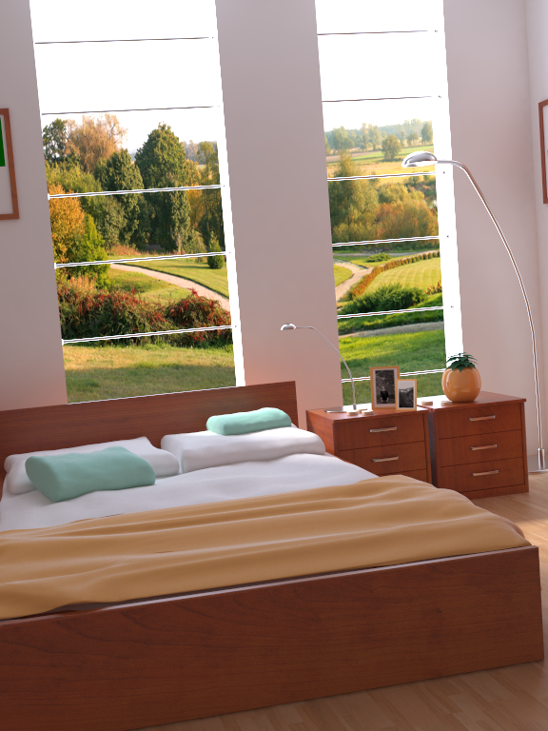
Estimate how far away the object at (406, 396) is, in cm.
371.0
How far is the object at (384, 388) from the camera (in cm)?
380.3
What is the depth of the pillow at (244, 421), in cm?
377.6
